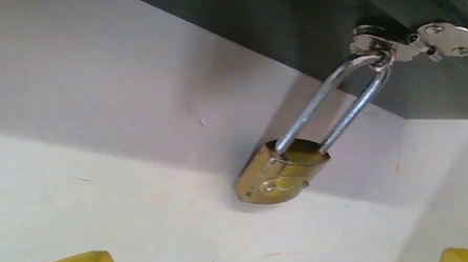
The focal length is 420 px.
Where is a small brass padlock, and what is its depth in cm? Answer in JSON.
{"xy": [281, 169], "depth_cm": 14.8}
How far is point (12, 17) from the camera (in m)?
0.112
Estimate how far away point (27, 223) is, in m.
0.115
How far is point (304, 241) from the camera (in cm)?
18.8
